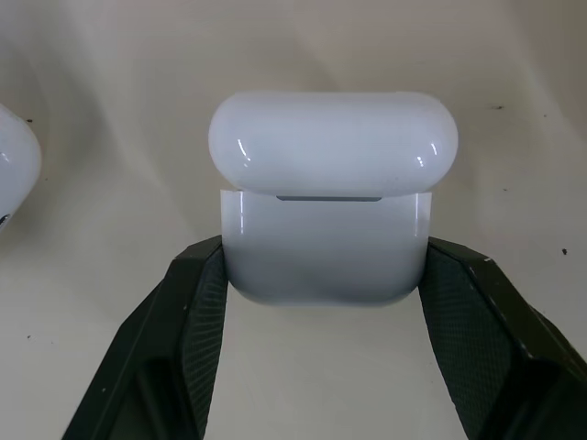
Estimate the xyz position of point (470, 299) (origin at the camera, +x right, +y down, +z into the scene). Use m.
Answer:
(0.035, 0.015, 0.069)

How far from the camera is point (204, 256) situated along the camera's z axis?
0.08m

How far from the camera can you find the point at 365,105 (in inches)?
2.82

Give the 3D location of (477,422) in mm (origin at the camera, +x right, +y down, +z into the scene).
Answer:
(35, 38, 67)

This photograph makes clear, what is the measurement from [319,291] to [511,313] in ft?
0.13

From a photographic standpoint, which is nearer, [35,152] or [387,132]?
[387,132]

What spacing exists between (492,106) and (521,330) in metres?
0.07

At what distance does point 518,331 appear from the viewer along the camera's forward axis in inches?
2.38

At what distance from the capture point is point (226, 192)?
0.277 ft

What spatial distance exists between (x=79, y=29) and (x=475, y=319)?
135 mm

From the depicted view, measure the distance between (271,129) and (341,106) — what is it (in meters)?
0.01

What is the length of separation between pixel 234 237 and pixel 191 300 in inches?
0.82

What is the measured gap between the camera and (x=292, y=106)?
72 millimetres

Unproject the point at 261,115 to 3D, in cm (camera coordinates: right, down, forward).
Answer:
(-0.6, -2.1, 7.1)

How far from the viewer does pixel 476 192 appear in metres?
0.11

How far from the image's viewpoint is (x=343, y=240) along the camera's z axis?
0.08m

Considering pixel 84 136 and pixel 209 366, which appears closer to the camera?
pixel 209 366

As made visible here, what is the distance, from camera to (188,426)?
0.07 m

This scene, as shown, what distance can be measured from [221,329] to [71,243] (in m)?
0.07

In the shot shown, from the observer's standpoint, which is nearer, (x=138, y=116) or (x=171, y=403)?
(x=171, y=403)

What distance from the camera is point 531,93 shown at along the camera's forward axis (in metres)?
0.10
